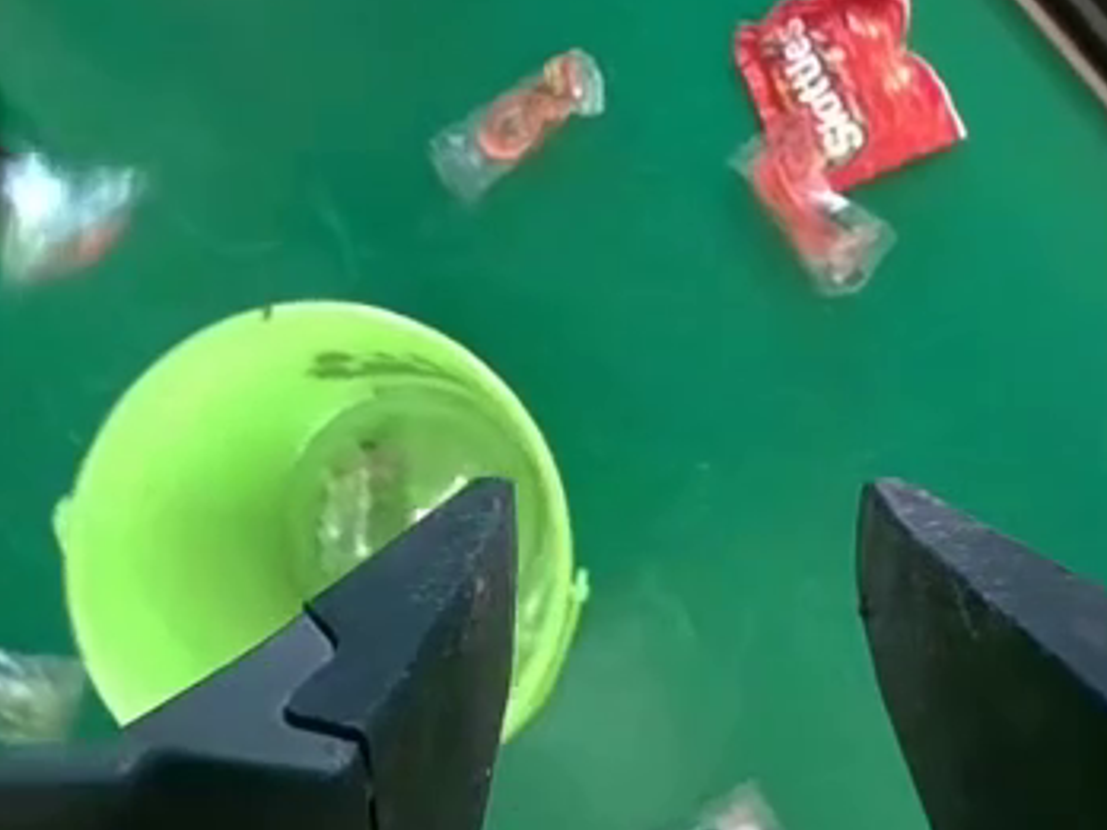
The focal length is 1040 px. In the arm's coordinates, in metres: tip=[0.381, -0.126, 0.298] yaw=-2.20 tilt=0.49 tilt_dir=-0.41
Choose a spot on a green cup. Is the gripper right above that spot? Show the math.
Green cup: at (313, 389)
Going straight down, the gripper lands at: (724, 498)
Gap right in the picture ~ -0.148 m
Gap up in the picture ~ 0.039 m
Picture right, in the arm's axes = (cos(yaw), sin(yaw)) = (cos(-2.20), sin(-2.20)) = (-0.589, -0.808)
Picture up, in the arm's axes = (-sin(yaw), cos(yaw)) = (0.808, -0.589)
Move = gap right * picture right + gap up * picture up = -0.148 * (-0.589, -0.808) + 0.039 * (0.808, -0.589) = (0.119, 0.097) m
Goal = tip + move = (0.381, -0.126) + (0.119, 0.097) = (0.500, -0.029) m
Length of the move = sqrt(0.119**2 + 0.097**2) = 0.154 m
Lined up (within 0.02 m)? 0.154 >= 0.02, so no
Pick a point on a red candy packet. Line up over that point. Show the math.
Red candy packet: at (835, 77)
Going straight down, the gripper lands at: (724, 498)
Gap right in the picture ~ 0.044 m
Gap up in the picture ~ 0.163 m
Picture right, in the arm's axes = (cos(yaw), sin(yaw)) = (cos(-2.20), sin(-2.20)) = (-0.589, -0.808)
Picture up, in the arm's axes = (-sin(yaw), cos(yaw)) = (0.808, -0.589)
Move = gap right * picture right + gap up * picture up = 0.044 * (-0.589, -0.808) + 0.163 * (0.808, -0.589) = (0.106, -0.132) m
Goal = tip + move = (0.381, -0.126) + (0.106, -0.132) = (0.487, -0.258) m
Length of the move = sqrt(0.106**2 + (-0.132)**2) = 0.169 m
Lined up before moving (within 0.02 m)? 0.169 >= 0.02, so no
